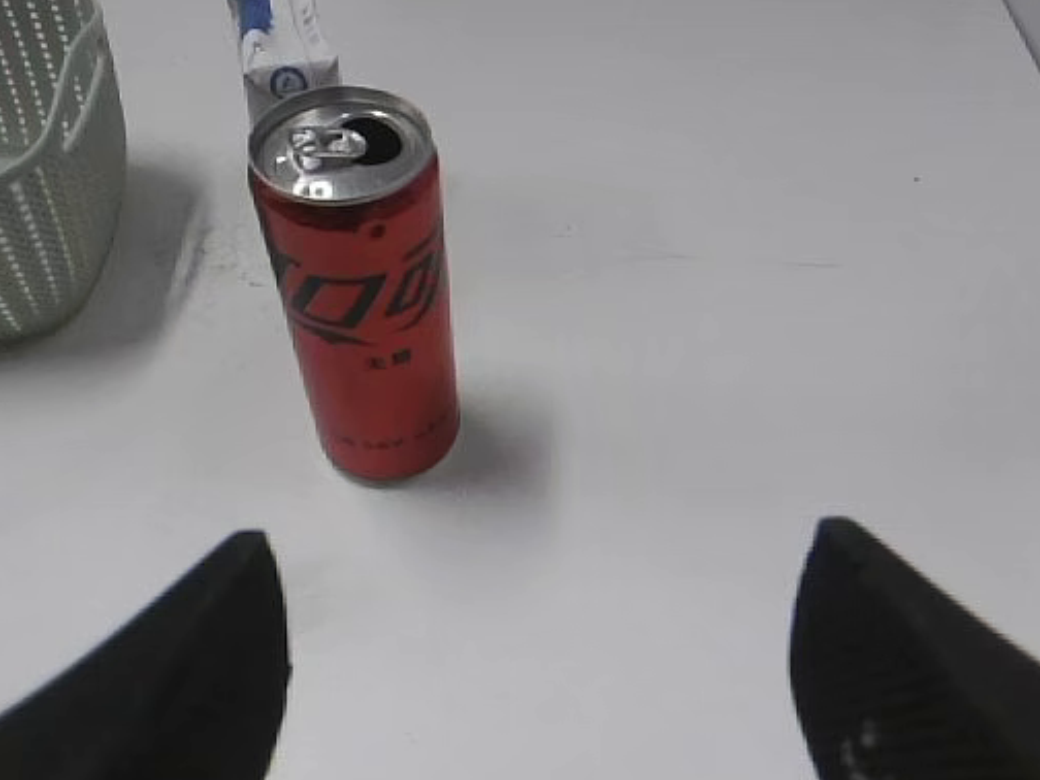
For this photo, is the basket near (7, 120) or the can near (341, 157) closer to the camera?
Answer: can
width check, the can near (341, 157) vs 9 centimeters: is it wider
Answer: no
